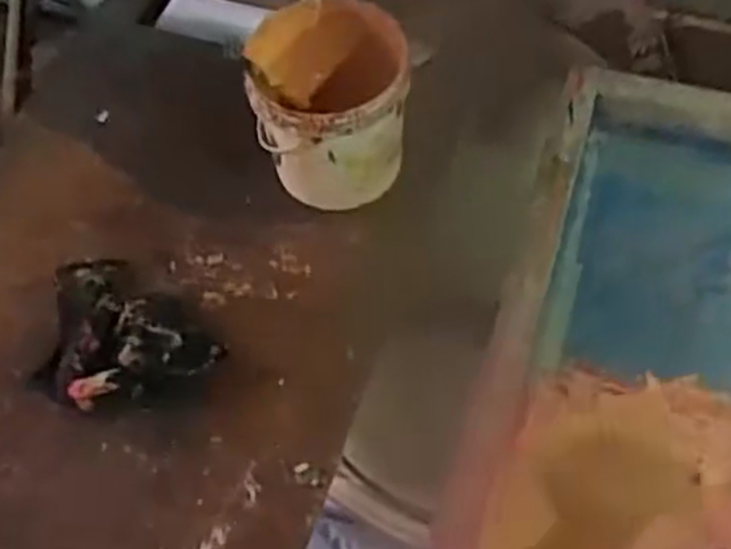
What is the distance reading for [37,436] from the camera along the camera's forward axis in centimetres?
64.6

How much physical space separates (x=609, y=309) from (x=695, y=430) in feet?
0.391

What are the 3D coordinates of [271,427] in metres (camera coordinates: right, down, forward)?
(-0.069, 0.113, 0.637)

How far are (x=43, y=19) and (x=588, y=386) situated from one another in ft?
6.547

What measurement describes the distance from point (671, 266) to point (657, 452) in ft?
0.572

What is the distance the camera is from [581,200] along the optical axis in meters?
0.735

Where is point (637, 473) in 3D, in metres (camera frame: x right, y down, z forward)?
(0.189, 0.139, 0.594)

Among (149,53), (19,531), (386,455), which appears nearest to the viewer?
(19,531)

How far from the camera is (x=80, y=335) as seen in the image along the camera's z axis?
66.9 centimetres

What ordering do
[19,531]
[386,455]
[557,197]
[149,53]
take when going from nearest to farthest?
1. [19,531]
2. [557,197]
3. [149,53]
4. [386,455]

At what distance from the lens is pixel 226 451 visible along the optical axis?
2.051ft

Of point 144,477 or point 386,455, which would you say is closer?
point 144,477

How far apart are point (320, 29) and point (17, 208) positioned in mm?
308

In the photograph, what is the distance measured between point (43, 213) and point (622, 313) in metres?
0.500

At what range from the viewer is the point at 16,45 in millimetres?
2196

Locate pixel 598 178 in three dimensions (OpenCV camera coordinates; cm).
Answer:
(20.4, -8.3, 75.0)

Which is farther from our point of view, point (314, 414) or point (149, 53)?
point (149, 53)

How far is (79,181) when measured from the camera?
30.59 inches

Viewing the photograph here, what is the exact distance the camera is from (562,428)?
605 mm

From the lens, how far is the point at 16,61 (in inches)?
87.52

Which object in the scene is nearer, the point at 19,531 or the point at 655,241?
the point at 19,531

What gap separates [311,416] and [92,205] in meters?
0.288

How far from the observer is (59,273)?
723 mm
